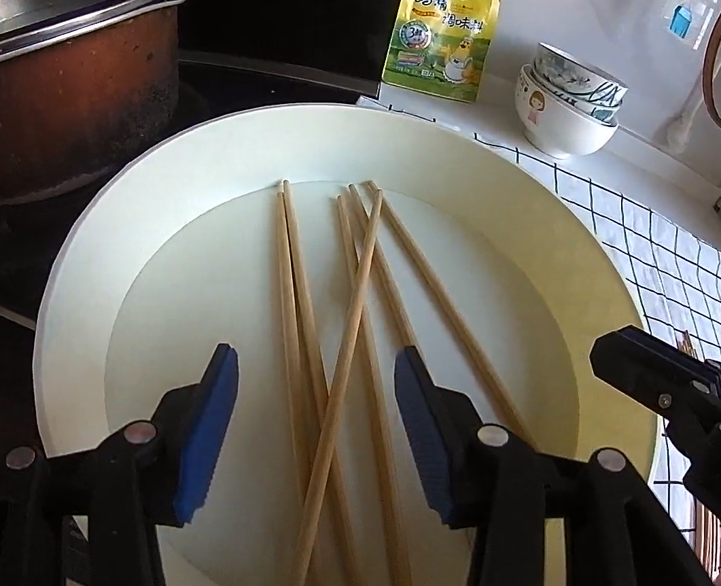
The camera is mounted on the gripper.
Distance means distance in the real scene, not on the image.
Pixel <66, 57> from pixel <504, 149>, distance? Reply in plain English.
The estimated distance from pixel <504, 149> to pixel <66, 57> is 38.9 cm.
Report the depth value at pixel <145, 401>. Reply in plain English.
Pixel <145, 401> appears at a camera distance of 16.7 cm.
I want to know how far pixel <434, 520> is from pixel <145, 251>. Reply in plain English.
The straight-line distance between pixel <434, 520> and pixel <145, 251> is 19.9 cm.
